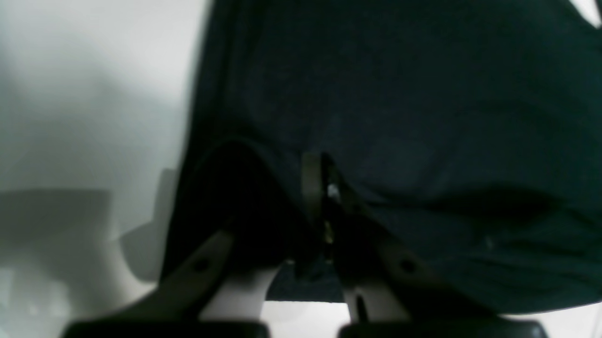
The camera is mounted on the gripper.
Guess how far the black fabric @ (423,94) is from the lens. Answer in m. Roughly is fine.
Maybe 0.18 m.

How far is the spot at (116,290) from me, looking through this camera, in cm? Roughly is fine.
It's about 13 cm away.

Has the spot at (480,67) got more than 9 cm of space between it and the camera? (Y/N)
Y

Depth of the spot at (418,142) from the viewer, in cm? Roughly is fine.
I'd say 17 cm.

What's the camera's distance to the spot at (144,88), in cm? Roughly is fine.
The camera is 13 cm from the spot at (144,88).

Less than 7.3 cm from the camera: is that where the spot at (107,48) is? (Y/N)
N

